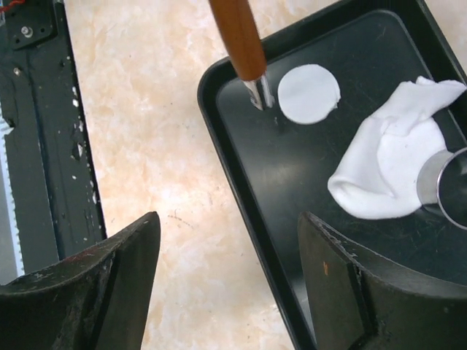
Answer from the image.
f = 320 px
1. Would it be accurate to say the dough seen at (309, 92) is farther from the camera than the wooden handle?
yes
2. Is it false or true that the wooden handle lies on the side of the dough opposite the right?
true
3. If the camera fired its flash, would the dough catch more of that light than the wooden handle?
no
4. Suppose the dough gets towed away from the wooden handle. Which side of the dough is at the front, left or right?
right
